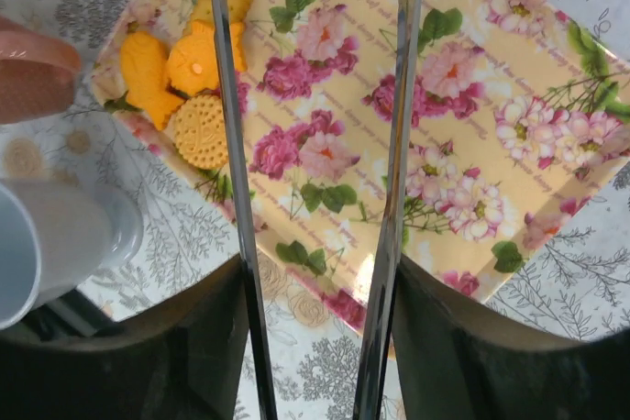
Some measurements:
> In the camera view, which horizontal direction from the gripper is the pale grey-blue mug in?
left
> Would the gripper's fingertips stop short of the pale grey-blue mug on a forward move of 0.03 m?
yes
